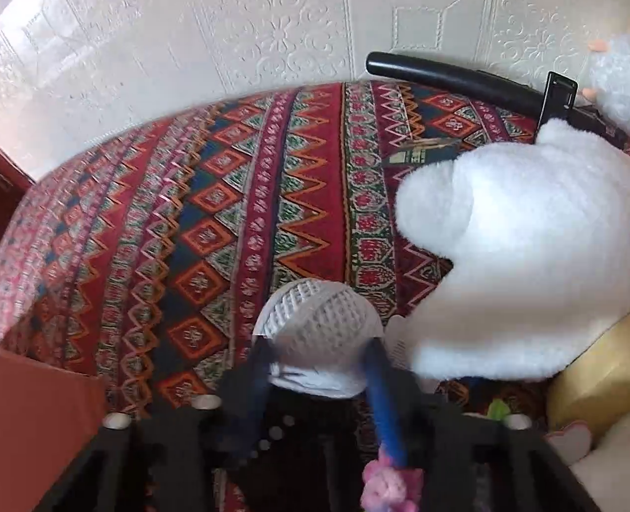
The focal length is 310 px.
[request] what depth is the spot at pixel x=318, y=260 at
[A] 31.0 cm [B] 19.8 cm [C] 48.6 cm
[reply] B
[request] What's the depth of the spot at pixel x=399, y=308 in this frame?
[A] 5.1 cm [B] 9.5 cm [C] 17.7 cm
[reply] C
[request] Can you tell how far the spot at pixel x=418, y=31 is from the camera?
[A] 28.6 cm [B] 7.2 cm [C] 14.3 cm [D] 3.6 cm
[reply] A
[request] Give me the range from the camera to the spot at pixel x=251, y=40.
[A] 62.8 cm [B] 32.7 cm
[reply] B
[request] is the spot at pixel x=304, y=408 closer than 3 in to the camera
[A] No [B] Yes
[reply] A
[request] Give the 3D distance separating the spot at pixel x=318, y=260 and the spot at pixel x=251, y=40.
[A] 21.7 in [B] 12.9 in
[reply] B
